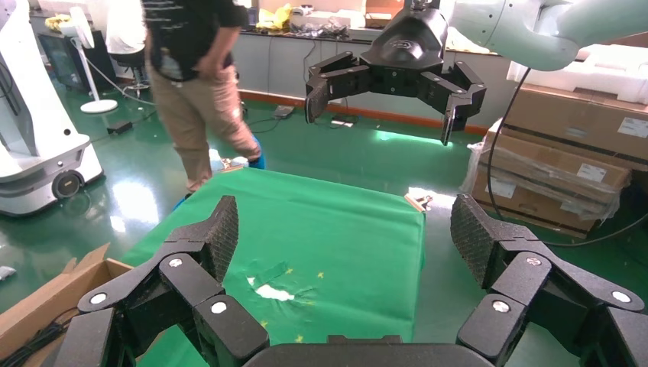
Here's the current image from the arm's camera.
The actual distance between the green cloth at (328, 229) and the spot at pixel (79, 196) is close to 7 ft.
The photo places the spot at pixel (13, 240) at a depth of 6 ft.
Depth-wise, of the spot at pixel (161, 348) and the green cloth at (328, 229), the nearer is the spot at pixel (161, 348).
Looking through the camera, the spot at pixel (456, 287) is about 5 ft away.
